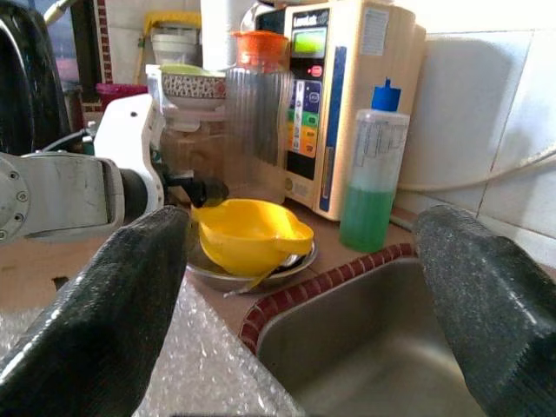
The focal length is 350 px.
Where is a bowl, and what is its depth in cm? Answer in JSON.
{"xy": [244, 228], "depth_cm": 41.5}
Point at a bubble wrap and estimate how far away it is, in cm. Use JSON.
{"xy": [205, 373], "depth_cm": 23.3}
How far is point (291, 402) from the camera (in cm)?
21.6
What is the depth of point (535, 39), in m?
0.422
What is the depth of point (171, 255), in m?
0.083
